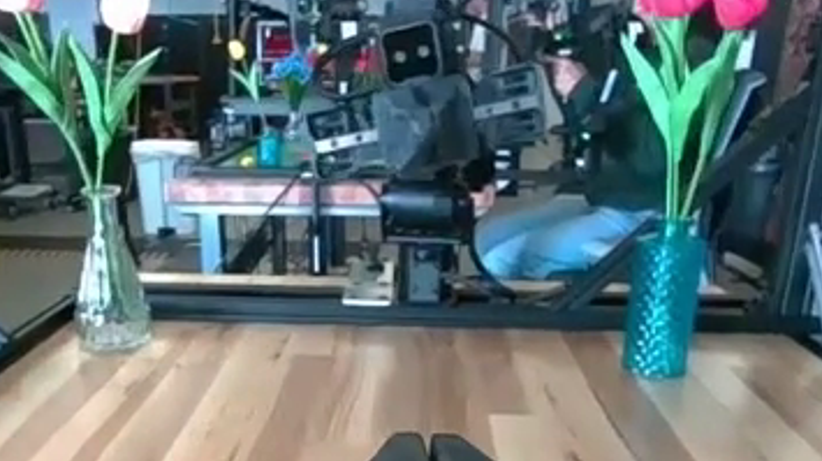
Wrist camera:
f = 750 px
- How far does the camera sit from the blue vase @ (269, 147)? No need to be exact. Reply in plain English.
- About 2.1 m.
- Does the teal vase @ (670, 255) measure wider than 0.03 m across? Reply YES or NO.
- YES.
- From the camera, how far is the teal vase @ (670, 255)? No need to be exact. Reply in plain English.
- The depth is 0.6 m.
